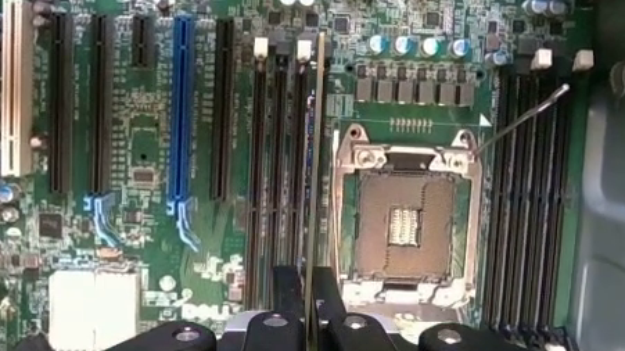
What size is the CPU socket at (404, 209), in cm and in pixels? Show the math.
Physical span ≈ 8.0 cm
Opposite edges: (400, 297), (408, 143)
Apparent span = √((408 − 400)² + (297 − 143)²) = 154 px
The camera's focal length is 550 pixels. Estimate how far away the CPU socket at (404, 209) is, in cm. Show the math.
Depth = focal length × physical span / apparent span = 550 × 8.0 / 154 = 28.6 cm
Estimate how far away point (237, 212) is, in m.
0.282
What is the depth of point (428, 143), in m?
0.279
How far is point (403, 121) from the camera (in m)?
0.278
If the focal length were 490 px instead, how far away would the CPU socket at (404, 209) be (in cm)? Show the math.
Depth = focal length × physical span / apparent span = 490 × 8.0 / 154 = 25.5 cm
